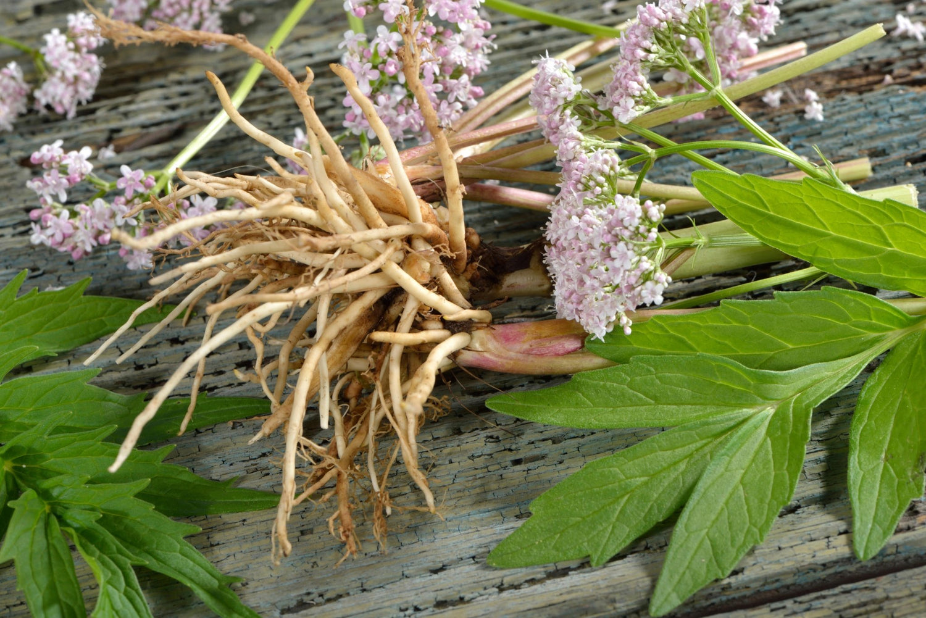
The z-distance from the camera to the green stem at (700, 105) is 33.6 cm.
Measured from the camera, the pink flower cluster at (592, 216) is 28.7 cm away.
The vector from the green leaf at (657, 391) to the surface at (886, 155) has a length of 14.3 cm.
